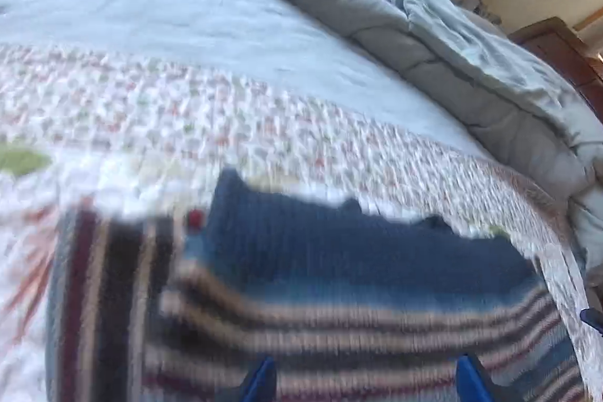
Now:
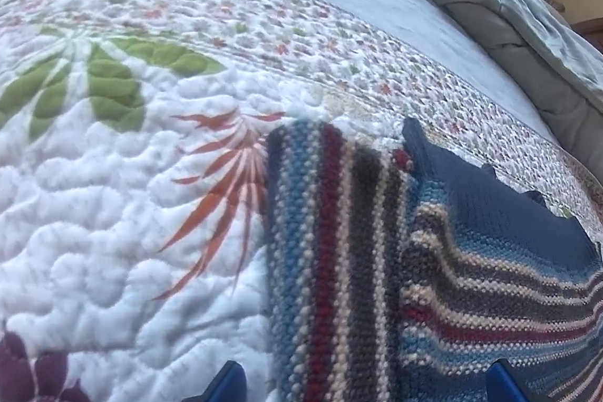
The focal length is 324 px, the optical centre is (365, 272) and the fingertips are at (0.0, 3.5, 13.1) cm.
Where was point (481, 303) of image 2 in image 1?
[284, 362]
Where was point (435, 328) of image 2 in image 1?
[192, 396]
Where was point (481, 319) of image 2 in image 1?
[281, 382]
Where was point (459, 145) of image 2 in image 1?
[321, 183]
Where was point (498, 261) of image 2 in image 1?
[320, 310]
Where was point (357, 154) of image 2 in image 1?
[111, 232]
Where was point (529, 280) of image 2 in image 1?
[377, 326]
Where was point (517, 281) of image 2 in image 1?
[352, 330]
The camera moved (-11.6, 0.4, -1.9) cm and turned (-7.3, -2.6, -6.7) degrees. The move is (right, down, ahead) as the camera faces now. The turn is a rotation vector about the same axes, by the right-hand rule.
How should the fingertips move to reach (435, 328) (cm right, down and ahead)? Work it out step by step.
Same point in image 1: (192, 396)
Lens distortion: too large to triangulate
Depth ≈ 15.5 cm
Right of the camera = (x − centre x) × depth ÷ focal length = (435 − 365) × 15.5 ÷ 324 = 3.3 cm
Down from the camera = (y − centre y) × depth ÷ focal length = (328 − 272) × 15.5 ÷ 324 = 2.7 cm
From the fingertips = (right, down, depth) − fingertips = (3.3, 2.7, 15.5) − (0.0, 3.5, 13.1) = (3.3, -0.8, 2.4) cm
Between the fingers? no
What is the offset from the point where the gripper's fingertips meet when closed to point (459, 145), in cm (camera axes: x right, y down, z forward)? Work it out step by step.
Same point in image 1: (321, 183)
Lens distortion: too large to triangulate
Depth ≈ 31.0 cm
Right of the camera ≈ 9.9 cm
Down from the camera ≈ -13.2 cm
From the fingertips = (right, down, depth) − fingertips = (9.9, -13.2, 31.0) − (0.0, 3.5, 13.1) = (9.9, -16.7, 17.9) cm
Between the fingers? no
